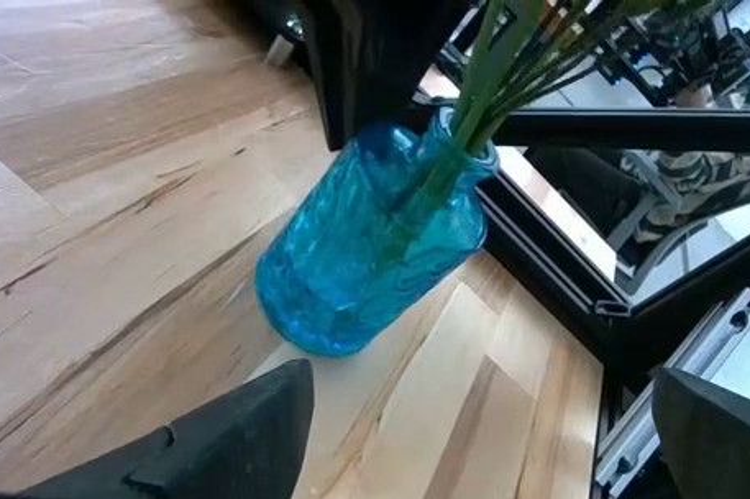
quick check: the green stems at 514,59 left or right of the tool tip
right

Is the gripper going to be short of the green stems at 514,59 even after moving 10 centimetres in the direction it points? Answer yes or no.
no

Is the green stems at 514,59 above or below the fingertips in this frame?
above

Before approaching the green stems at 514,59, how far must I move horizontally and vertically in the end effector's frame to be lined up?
right by 1.1 centimetres, up by 6.9 centimetres

